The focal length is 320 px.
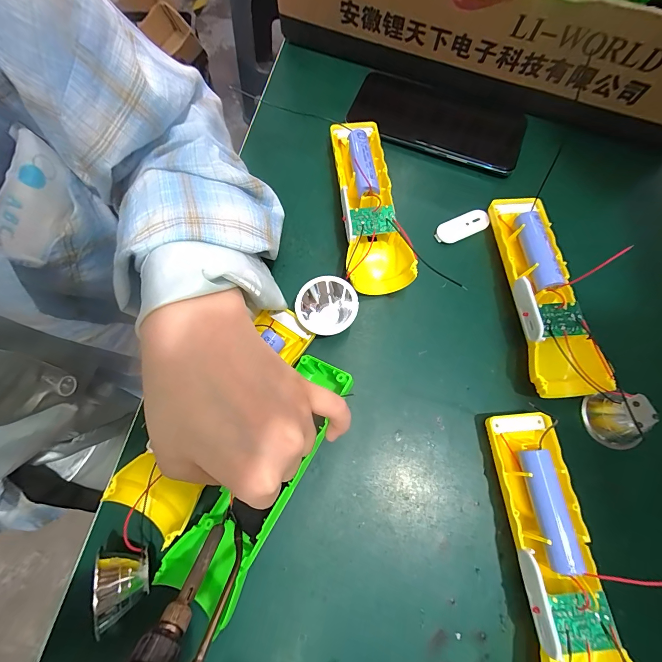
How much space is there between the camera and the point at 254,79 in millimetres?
1093

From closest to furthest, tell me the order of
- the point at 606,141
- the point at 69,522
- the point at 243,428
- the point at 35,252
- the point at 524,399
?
the point at 243,428, the point at 35,252, the point at 524,399, the point at 606,141, the point at 69,522

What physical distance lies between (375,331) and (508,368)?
4.19 inches

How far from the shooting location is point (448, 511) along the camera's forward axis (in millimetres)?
219

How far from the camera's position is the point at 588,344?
228mm

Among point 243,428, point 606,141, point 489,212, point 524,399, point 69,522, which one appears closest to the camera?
point 243,428

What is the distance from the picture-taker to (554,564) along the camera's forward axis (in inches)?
7.32

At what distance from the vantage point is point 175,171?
0.661ft

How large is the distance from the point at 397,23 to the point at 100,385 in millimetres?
444

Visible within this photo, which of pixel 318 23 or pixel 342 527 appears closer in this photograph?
pixel 342 527

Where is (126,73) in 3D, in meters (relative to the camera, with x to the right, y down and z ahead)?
(-0.110, -0.139, 0.175)

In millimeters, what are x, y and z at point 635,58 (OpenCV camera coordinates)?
(242, -216, 257)

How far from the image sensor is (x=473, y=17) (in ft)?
0.873

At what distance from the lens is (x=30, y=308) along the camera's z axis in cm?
18.5

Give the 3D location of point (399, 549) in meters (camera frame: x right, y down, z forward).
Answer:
(0.045, 0.143, 0.212)

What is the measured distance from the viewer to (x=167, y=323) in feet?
0.471

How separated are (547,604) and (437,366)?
0.148 metres

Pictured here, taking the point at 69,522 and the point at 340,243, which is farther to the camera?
the point at 69,522

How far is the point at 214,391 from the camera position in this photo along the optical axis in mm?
143

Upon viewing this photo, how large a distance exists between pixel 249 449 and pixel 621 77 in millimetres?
404

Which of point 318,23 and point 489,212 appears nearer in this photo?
point 489,212

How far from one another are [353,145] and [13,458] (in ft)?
1.308

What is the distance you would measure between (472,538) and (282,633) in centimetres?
13.3
